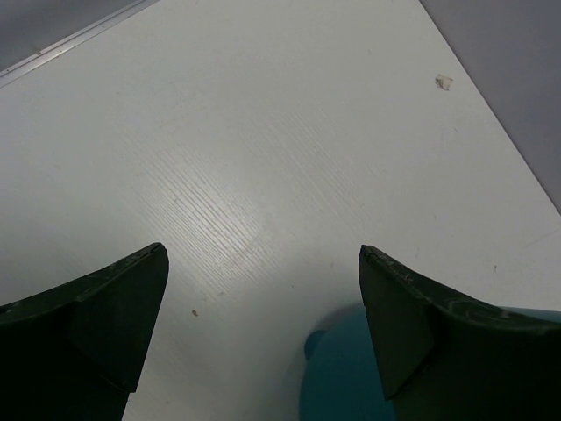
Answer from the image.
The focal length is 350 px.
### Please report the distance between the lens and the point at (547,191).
Somewhere near 20.7in.

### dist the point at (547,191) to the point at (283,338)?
Roughly 18.8in.

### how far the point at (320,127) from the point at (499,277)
approx 12.9in

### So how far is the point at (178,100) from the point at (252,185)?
4.3in or so.

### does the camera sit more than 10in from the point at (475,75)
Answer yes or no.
Yes.

